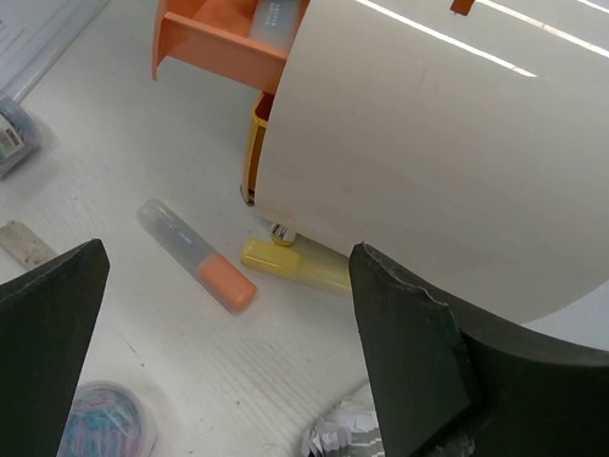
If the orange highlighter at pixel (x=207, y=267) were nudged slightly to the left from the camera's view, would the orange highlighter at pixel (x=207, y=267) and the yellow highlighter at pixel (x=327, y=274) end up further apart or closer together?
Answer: further apart
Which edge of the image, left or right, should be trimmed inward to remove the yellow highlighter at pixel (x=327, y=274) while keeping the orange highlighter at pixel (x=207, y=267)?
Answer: right
